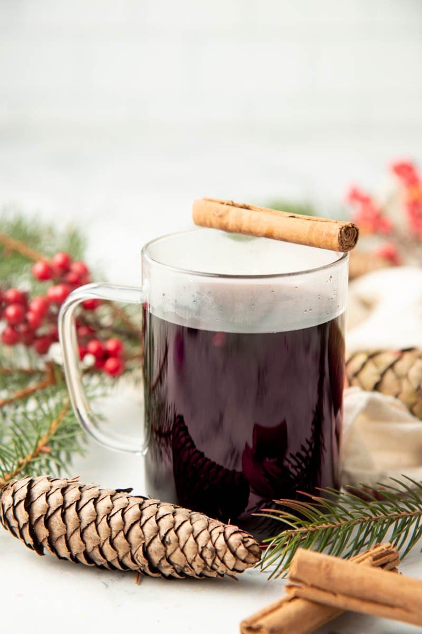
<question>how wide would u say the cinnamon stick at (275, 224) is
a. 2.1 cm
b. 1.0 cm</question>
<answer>b</answer>
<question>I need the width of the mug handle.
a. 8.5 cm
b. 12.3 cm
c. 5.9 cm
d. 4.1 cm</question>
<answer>d</answer>
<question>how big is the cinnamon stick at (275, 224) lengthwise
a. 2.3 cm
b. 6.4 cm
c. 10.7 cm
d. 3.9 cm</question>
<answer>b</answer>
